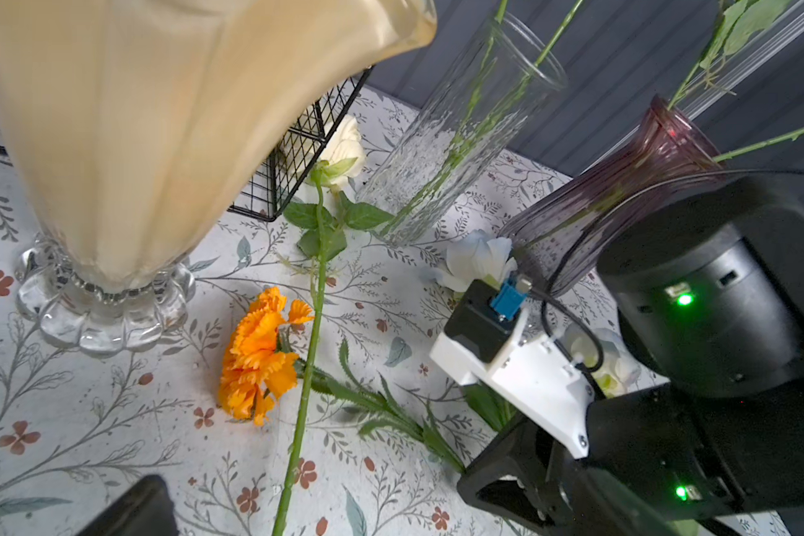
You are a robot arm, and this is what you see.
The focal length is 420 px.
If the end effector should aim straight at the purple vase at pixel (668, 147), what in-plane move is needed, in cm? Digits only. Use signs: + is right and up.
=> (26.9, 0.2)
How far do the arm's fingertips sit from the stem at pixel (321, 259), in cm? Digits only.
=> 25.5
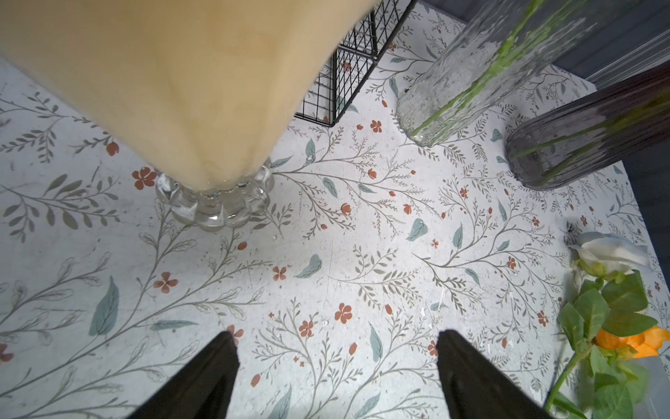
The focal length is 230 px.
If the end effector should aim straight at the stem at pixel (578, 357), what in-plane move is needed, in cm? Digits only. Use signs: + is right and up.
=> (29.4, -18.8)
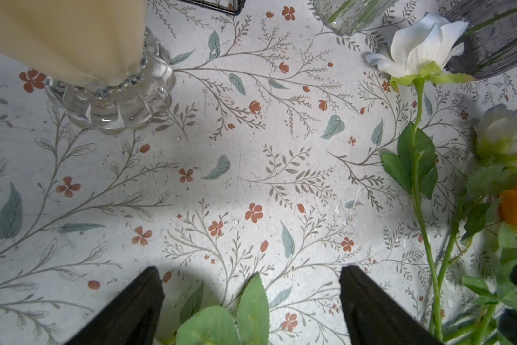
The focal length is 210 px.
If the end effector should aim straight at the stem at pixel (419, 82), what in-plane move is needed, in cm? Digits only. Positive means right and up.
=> (18.9, 4.9)
